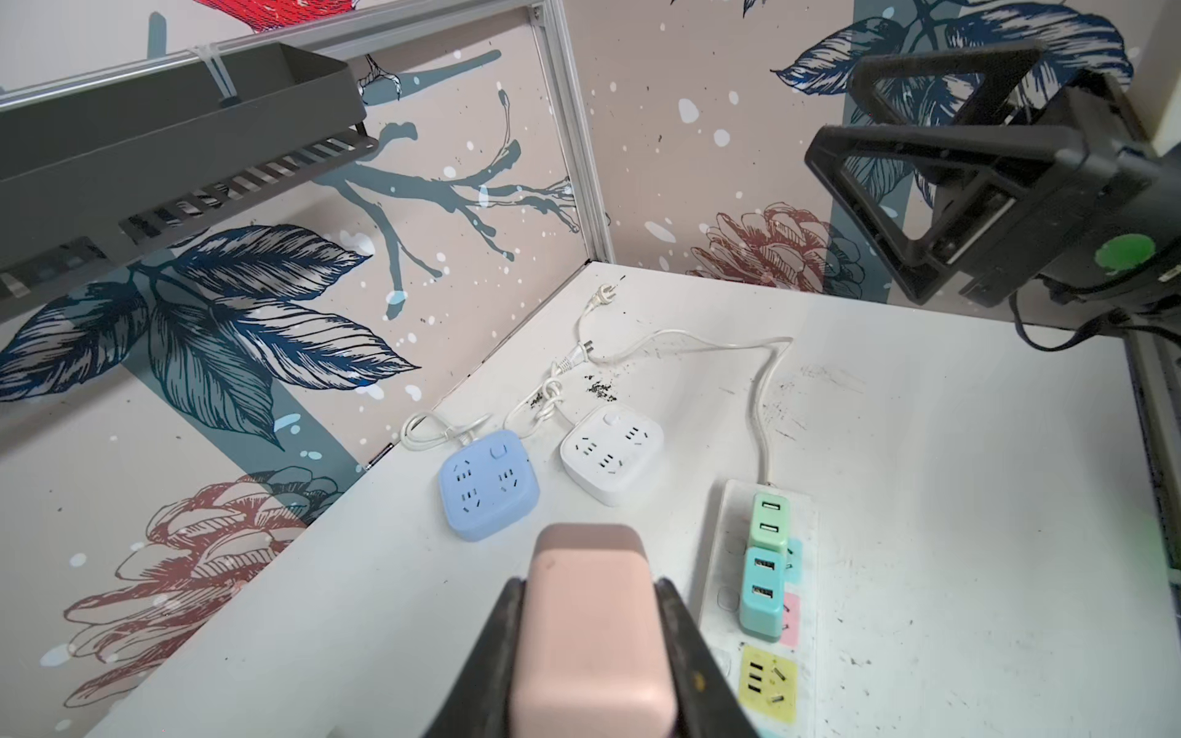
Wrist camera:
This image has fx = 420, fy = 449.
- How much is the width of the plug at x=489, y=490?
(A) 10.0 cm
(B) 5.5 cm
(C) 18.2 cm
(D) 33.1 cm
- A
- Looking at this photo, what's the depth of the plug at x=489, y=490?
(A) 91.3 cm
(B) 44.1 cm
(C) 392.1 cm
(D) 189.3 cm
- B
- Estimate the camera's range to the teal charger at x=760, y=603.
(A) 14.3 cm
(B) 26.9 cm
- B
